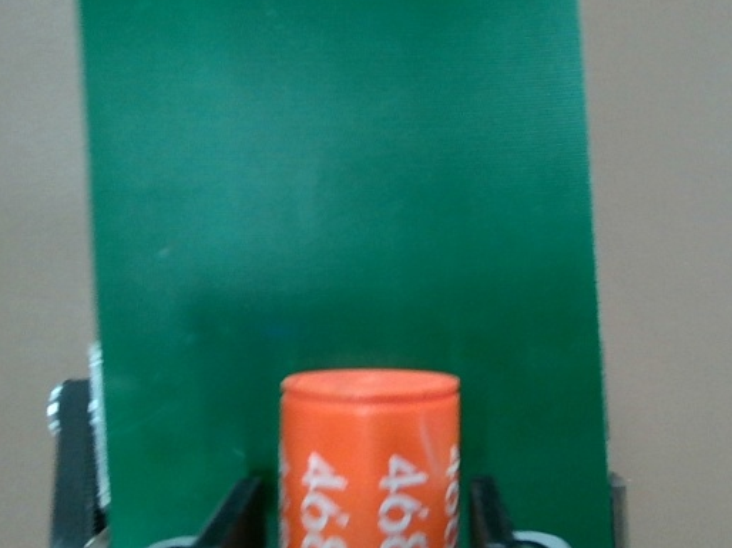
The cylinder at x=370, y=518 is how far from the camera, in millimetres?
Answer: 127 mm
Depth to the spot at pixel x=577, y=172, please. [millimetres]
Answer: 171 mm
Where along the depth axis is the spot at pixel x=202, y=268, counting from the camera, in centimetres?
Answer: 16.3 cm
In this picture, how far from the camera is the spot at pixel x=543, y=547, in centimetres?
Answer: 11.1 cm
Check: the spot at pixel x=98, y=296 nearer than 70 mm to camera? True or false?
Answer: False
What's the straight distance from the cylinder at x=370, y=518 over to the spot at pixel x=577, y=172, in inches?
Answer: 4.7 in
